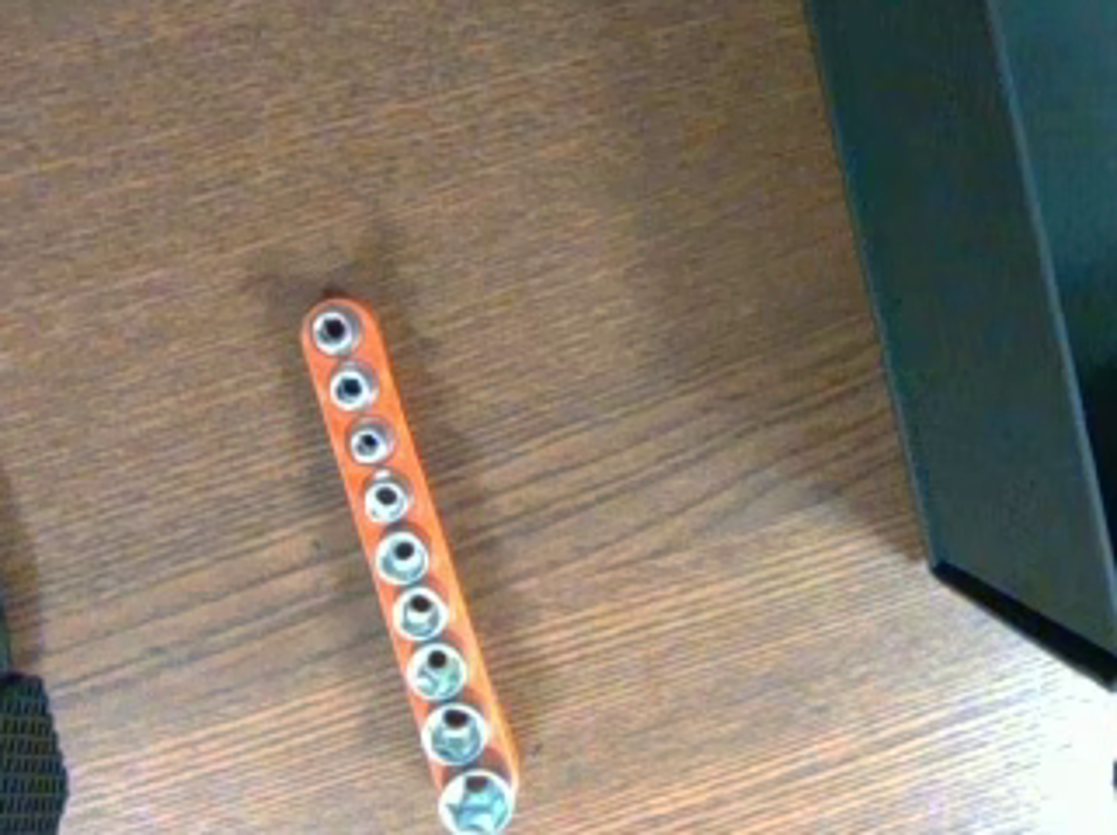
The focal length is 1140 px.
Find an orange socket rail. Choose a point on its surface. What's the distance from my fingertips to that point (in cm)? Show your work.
Where the fingertips would meet: pixel (587, 728), depth ≈ 9.5 cm
Orange socket rail: pixel (468, 742), depth ≈ 24.1 cm
Forward = object depth − fingertip depth = 24.1 − 9.5 = 14.6 cm
Right of the fingertips ≈ -2.7 cm
Down from the fingertips ≈ 5.5 cm
Total distance = √(forward² + right² + down²) = √(14.6² + (-2.7)² + 5.5²) = 15.8 cm
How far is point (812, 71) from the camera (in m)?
0.27
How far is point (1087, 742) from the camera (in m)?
0.28
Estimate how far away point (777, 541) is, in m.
0.27
